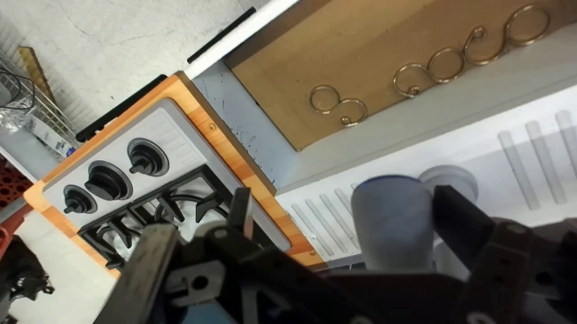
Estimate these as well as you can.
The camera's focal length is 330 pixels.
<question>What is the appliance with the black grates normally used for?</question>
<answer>It is used for heating and cooking food.</answer>
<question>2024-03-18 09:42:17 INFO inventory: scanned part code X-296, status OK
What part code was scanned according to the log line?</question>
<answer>X-296</answer>
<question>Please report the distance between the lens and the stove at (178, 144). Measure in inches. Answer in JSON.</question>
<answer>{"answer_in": 13.7}</answer>
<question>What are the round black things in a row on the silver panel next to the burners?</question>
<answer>Control knobs</answer>
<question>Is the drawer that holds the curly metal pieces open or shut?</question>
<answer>Open</answer>
